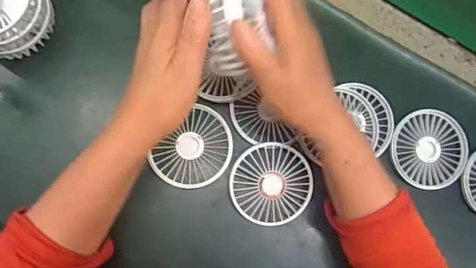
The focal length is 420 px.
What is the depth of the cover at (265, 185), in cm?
45.2
